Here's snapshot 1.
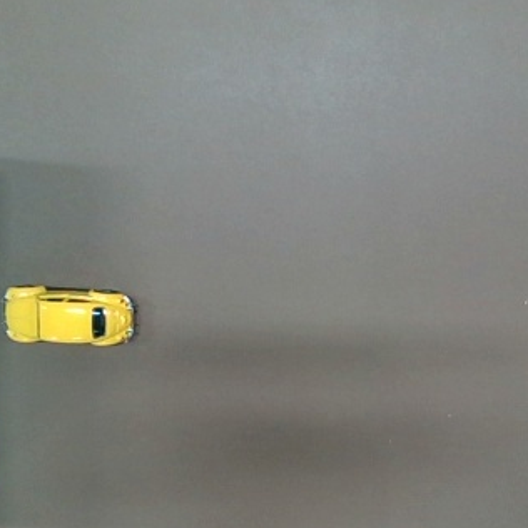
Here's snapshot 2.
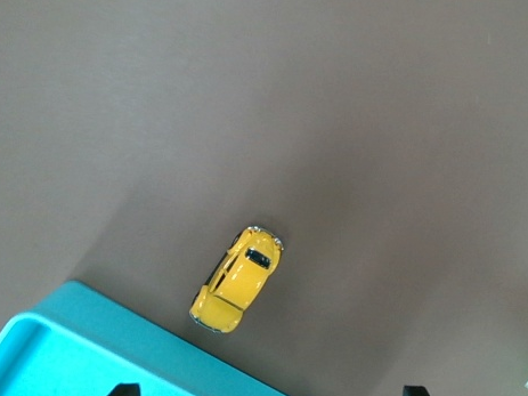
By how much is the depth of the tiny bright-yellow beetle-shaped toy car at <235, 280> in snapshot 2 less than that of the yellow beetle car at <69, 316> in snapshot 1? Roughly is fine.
15 centimetres
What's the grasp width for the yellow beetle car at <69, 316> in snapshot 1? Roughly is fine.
4 centimetres
